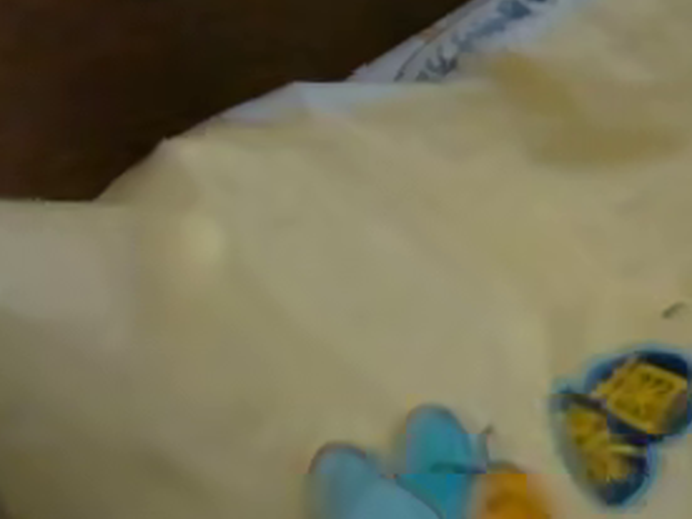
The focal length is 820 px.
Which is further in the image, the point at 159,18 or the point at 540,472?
the point at 159,18

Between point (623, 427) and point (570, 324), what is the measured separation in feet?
0.03

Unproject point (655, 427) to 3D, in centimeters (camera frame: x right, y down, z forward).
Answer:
(2.7, 1.5, 6.8)

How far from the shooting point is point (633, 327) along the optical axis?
0.236ft

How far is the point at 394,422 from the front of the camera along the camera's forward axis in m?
0.06

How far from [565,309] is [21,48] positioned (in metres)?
0.06

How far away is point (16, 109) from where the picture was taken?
92mm

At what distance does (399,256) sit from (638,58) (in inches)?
1.40

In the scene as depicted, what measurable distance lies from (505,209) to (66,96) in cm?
4.8

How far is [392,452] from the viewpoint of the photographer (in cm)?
6.2

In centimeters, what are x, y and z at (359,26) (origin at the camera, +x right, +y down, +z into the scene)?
(0.2, -2.9, 10.2)

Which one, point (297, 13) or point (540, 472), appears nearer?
point (540, 472)

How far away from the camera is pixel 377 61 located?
97 mm

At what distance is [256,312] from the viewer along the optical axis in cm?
6.5

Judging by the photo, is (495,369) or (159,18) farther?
(159,18)

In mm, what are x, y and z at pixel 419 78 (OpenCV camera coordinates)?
(8, -19, 85)

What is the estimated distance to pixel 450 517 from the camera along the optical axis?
0.06 m

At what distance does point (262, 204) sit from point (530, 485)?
0.03 metres

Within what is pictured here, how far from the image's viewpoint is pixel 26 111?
92mm

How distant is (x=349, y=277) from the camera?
0.224 feet
